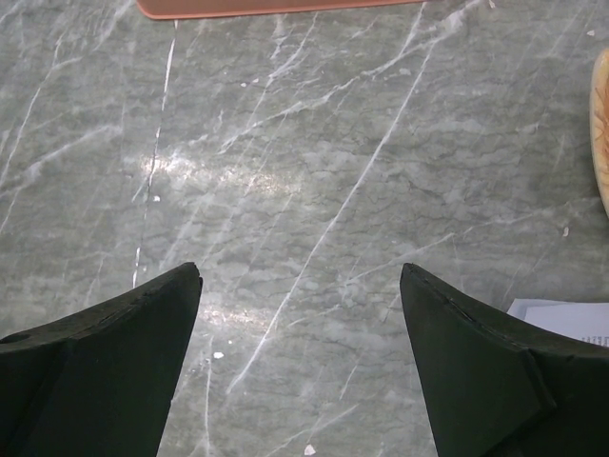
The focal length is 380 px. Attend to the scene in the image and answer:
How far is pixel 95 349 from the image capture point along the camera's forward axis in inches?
3.14

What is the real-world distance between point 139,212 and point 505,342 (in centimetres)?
31.2

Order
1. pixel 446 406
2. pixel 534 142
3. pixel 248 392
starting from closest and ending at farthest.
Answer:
pixel 446 406 < pixel 534 142 < pixel 248 392

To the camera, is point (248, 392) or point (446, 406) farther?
point (248, 392)

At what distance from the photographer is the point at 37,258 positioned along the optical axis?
0.331m

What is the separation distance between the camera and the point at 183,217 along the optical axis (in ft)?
1.036

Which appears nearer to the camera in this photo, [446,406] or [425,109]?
[446,406]

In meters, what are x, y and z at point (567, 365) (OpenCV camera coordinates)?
(0.036, 0.020, 0.052)

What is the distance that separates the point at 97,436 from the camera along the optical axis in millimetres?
82

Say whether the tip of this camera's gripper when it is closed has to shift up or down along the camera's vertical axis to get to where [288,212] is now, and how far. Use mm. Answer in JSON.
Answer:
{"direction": "up", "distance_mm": 30}

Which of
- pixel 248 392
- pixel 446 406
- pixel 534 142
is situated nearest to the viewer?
pixel 446 406

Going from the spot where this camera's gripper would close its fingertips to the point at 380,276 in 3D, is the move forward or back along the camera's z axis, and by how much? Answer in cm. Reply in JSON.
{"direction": "forward", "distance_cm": 14.7}

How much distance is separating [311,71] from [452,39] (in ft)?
0.373

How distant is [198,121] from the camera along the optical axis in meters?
0.316

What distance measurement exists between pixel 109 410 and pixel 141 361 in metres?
0.016

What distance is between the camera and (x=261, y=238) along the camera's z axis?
308mm

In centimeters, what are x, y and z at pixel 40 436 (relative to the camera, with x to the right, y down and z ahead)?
(-4.9, 3.8, 6.7)

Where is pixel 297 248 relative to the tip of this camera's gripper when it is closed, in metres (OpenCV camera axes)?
(-0.007, -0.001, 0.155)

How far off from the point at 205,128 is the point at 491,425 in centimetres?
29.8

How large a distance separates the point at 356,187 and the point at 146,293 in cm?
21.5

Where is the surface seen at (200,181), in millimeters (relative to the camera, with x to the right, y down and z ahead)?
(-94, -38, 315)

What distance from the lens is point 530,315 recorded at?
10.45 inches

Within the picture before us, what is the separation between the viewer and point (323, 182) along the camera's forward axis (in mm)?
303

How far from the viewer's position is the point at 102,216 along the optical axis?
0.325m

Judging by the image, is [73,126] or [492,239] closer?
[492,239]

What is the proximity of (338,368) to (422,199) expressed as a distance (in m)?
0.150

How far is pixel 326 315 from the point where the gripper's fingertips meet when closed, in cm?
16.1
